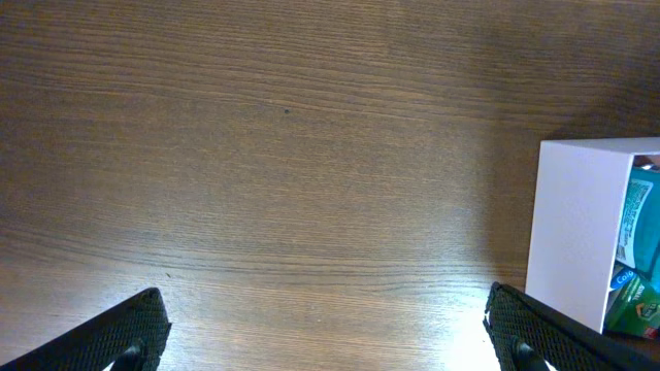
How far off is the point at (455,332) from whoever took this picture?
I'd say 33.9 cm.

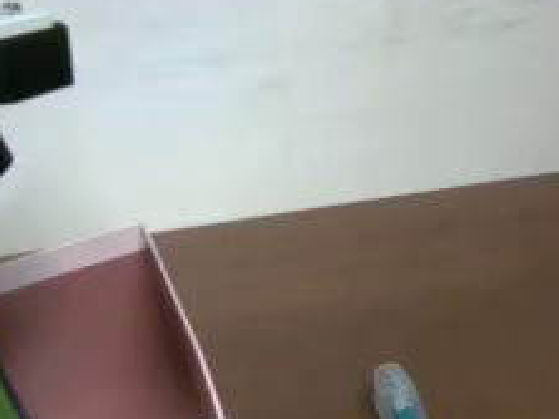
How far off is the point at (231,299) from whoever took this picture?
I'd say 52.5 cm.

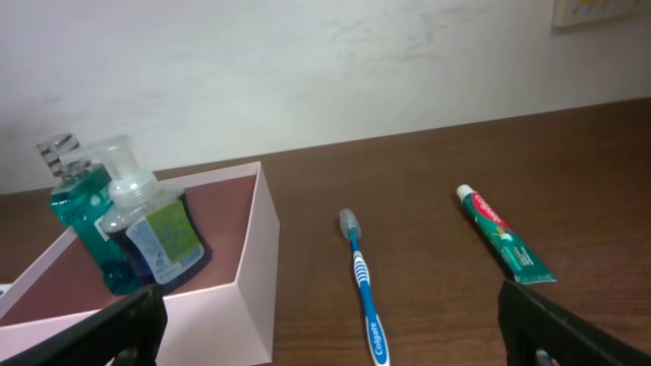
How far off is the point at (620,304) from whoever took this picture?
I'd say 25.2 cm.

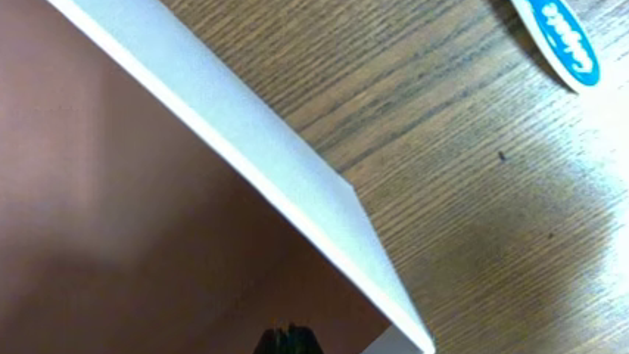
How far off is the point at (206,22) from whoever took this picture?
I'd say 15.4 cm.

